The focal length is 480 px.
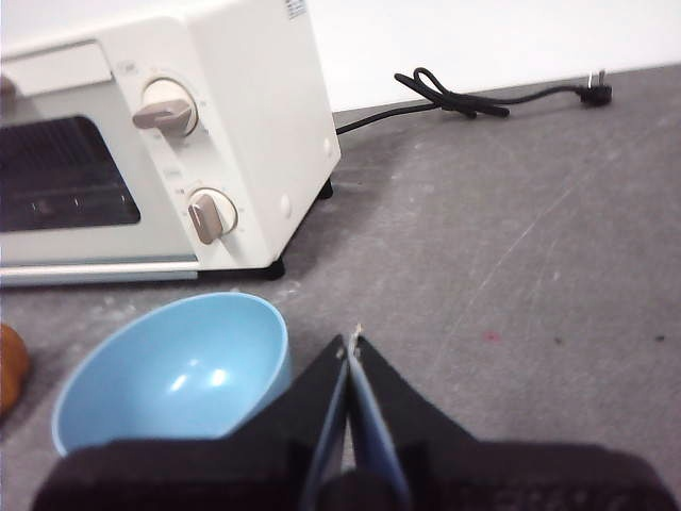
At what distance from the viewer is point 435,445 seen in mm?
59

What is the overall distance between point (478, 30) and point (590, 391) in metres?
0.568

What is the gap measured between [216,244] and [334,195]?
0.184 metres

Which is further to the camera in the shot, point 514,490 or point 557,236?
point 557,236

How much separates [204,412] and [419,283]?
17.0cm

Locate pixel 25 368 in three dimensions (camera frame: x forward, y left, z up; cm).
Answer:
(34.2, 23.0, -8.2)

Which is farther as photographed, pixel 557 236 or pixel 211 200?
pixel 557 236

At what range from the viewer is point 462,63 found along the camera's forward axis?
27.45 inches

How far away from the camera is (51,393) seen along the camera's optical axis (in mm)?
340

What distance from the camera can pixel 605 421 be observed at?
0.765ft

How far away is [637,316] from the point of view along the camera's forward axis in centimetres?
28.4

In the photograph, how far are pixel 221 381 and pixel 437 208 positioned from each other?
248 mm

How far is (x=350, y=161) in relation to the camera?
1.922ft

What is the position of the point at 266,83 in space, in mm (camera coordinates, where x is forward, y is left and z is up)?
(360, 62, 128)

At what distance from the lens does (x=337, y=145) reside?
0.512m

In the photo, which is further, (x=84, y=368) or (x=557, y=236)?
(x=557, y=236)

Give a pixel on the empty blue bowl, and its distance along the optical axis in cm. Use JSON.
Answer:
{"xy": [176, 367], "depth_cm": 30.1}

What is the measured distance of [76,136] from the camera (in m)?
0.339
